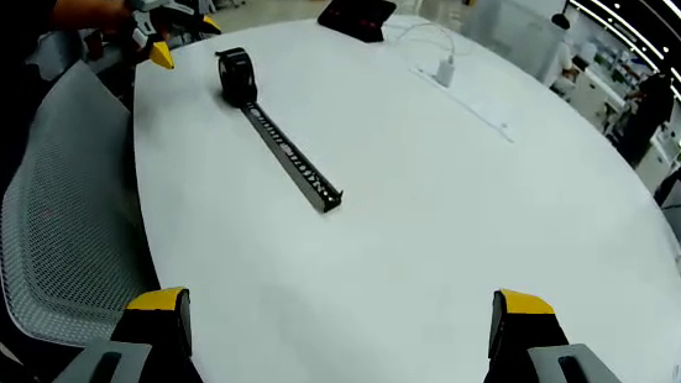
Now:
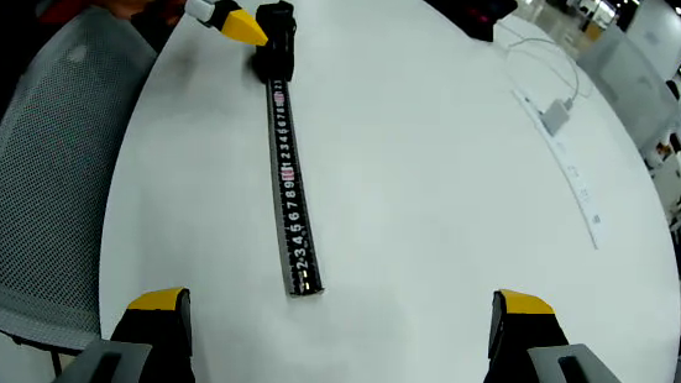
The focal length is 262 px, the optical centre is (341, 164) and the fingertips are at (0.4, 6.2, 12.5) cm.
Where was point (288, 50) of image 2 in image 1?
[251, 79]
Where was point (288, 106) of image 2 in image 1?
[265, 115]
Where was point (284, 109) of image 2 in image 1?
[263, 117]
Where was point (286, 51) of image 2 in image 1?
[249, 80]
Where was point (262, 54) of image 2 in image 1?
[229, 88]
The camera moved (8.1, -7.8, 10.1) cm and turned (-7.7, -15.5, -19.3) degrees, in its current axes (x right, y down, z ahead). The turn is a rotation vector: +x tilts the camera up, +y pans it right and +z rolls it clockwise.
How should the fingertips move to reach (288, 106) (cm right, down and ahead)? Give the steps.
In image 1: (265, 115)
Lens distortion: small
Without the rotation = (265, 115) rotated by (7.7, 15.5, 19.3) degrees = (362, 69)
Parallax in x = 362 − 288 = 74 px
Pixels from centre = 362 − 341 = 21 px
Depth = (focal length × move right − pixels from centre × move ahead) / parallax = (262 × 8.1 − 21 × 10.1) / 74 = (2122.2 − 212.1) / 74 = 1910.1 / 74 = 25.8 cm
Right of the camera ≈ -5.3 cm
Down from the camera ≈ -5.9 cm
Offset = (right, down, depth) − fingertips = (-5.3, -5.9, 25.8) − (0.4, 6.2, 12.5) = (-5.7, -12.1, 13.3) cm
Between the fingers? no
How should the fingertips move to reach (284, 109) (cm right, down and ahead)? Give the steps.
In image 1: (263, 117)
Lens distortion: small
Without the rotation = (263, 117) rotated by (7.7, 15.5, 19.3) degrees = (359, 71)
Parallax in x = 359 − 284 = 75 px
Pixels from centre = 359 − 341 = 18 px
Depth = (focal length × move right − pixels from centre × move ahead) / parallax = (262 × 8.1 − 18 × 10.1) / 75 = (2122.2 − 181.8) / 75 = 1940.4 / 75 = 25.9 cm
Right of the camera ≈ -5.7 cm
Down from the camera ≈ -5.7 cm
Offset = (right, down, depth) − fingertips = (-5.7, -5.7, 25.9) − (0.4, 6.2, 12.5) = (-6.1, -11.9, 13.4) cm
Between the fingers? no
